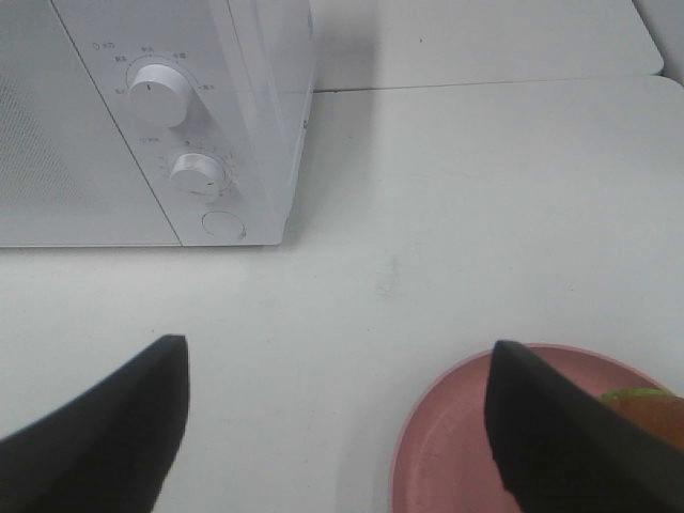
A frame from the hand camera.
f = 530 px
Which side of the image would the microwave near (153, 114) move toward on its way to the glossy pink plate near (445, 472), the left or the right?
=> right
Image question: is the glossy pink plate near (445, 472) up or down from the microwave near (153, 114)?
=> down
